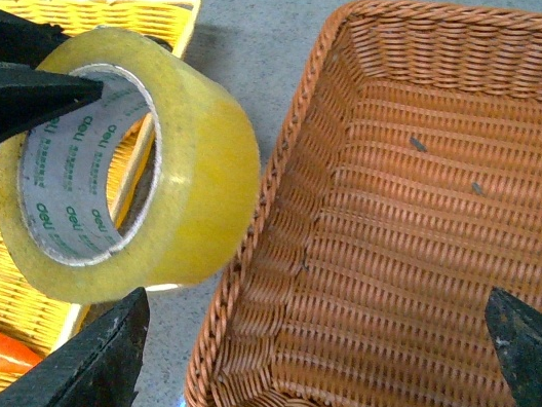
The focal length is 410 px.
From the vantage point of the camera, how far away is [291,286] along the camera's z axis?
0.30 metres

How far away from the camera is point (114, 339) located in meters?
0.08

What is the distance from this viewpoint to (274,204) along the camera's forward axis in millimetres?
282

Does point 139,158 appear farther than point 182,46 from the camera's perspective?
No

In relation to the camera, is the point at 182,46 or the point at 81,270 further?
the point at 182,46

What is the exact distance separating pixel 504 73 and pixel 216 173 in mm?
291

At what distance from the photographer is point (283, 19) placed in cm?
43.8

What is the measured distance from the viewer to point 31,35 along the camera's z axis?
0.17 metres

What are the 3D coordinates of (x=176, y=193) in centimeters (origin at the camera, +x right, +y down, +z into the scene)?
(-3.3, -0.3, 14.2)

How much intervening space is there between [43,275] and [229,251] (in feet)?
0.25

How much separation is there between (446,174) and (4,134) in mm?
289

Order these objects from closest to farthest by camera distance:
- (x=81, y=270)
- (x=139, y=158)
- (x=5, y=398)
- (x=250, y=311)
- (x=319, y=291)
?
(x=5, y=398)
(x=81, y=270)
(x=250, y=311)
(x=319, y=291)
(x=139, y=158)

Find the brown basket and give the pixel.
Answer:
[255, 263]

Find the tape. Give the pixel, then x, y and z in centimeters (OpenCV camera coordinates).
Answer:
(181,182), at (-3.1, -0.7, 14.2)

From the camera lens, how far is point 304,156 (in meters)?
0.31

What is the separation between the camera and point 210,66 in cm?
43.1

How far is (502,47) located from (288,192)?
20.5cm

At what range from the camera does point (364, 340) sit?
27.8 cm

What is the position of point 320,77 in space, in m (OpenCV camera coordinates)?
(0.039, -0.100, 0.324)
